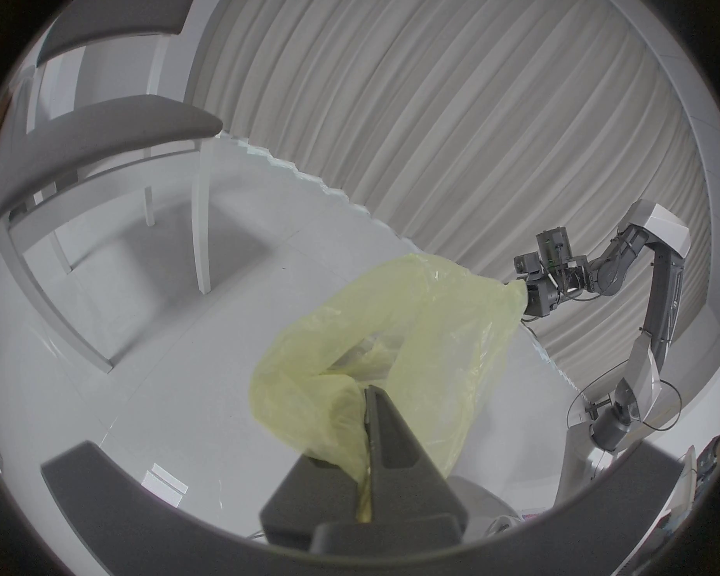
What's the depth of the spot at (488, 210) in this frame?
1051 millimetres
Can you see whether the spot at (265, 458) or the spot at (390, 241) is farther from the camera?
The spot at (390, 241)
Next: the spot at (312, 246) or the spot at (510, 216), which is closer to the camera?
The spot at (312, 246)
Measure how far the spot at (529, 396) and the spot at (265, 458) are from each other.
1501 millimetres
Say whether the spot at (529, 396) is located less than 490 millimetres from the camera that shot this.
Nope
